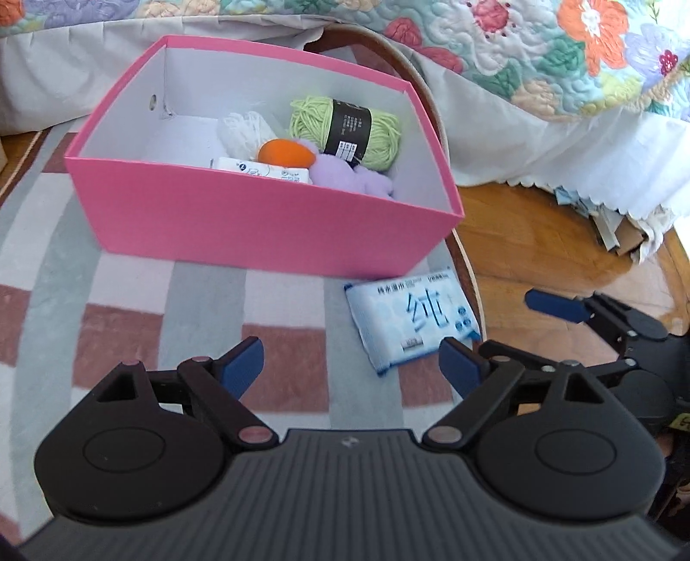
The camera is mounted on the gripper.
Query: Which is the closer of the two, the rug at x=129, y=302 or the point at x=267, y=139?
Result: The rug at x=129, y=302.
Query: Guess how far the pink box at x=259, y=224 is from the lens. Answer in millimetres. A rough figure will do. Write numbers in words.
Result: Two hundred twelve millimetres.
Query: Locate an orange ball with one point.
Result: x=285, y=152
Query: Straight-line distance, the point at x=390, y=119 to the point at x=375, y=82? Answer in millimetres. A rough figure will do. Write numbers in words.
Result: Fifty-five millimetres.
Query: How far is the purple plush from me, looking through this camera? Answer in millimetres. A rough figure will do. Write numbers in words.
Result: Three hundred four millimetres.
